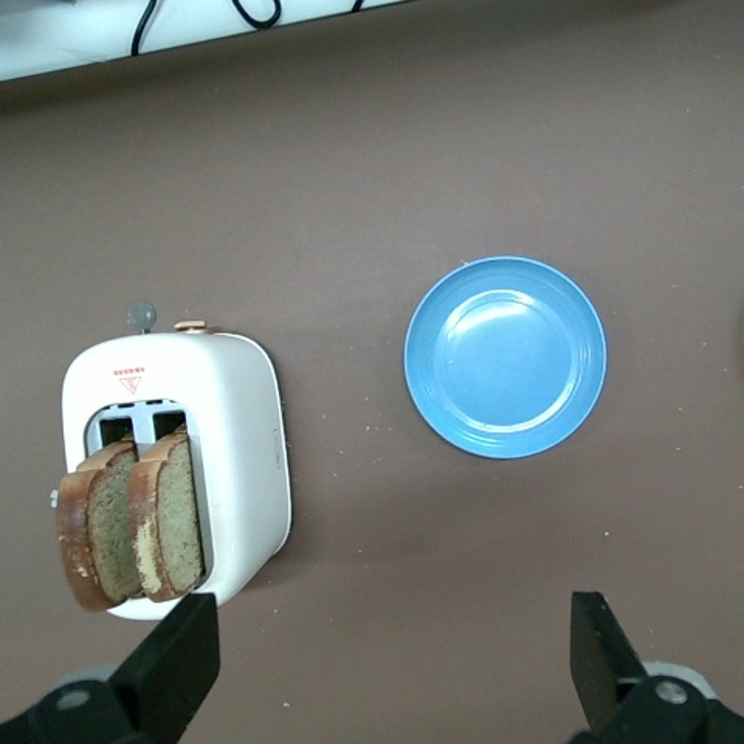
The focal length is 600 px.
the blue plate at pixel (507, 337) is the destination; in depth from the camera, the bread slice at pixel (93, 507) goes farther
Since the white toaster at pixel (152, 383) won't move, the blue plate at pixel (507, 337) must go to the left in the image to meet it.
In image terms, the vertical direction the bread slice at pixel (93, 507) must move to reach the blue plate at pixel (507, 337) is up.
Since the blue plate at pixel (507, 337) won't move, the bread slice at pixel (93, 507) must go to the right in the image to meet it.
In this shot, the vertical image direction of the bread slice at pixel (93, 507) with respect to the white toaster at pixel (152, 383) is down.
